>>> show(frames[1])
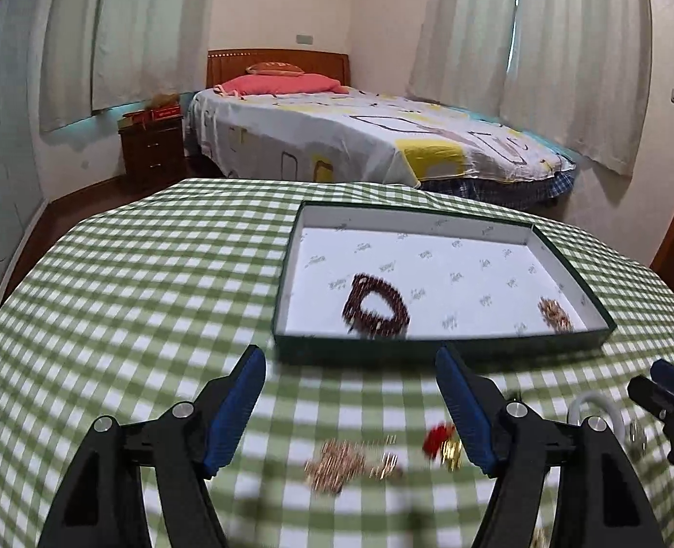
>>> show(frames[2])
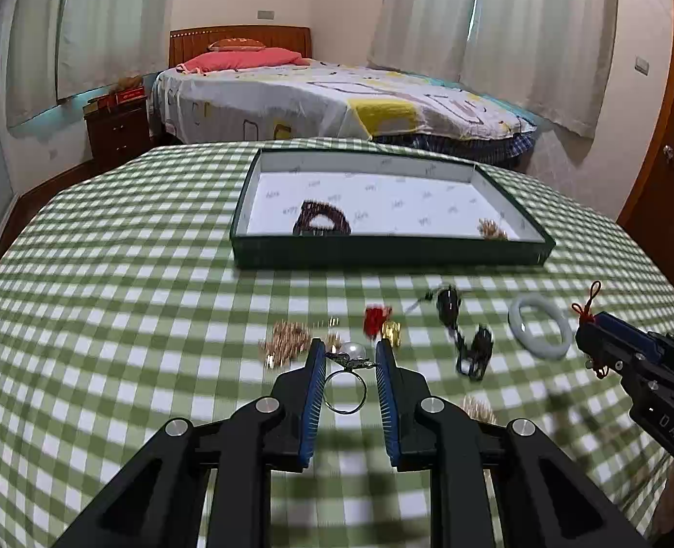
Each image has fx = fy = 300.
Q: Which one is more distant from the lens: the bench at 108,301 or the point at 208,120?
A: The point at 208,120 lies farther out.
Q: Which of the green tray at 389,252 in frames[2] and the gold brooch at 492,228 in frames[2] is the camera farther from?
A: Probably the gold brooch.
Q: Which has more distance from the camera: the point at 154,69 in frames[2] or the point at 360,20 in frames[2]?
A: The point at 360,20 in frames[2] is more distant.
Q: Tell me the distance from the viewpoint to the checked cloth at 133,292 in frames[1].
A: Looks like 252 mm.
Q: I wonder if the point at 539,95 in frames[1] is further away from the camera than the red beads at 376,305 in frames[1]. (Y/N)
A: Y
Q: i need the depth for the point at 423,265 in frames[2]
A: 264 mm.
